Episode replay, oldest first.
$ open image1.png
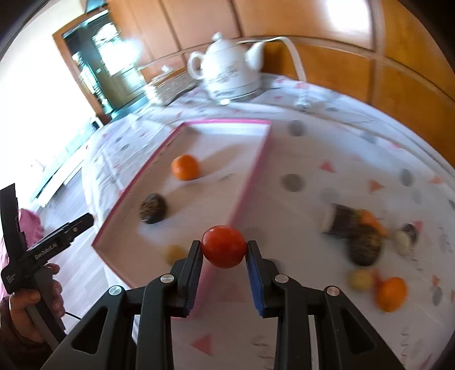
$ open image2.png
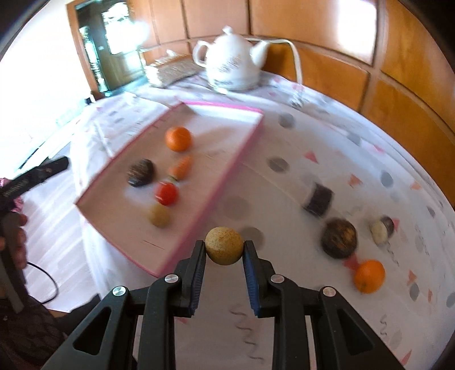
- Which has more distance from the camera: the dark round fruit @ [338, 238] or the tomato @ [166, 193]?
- The tomato is further.
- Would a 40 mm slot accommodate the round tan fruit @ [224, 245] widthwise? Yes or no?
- Yes
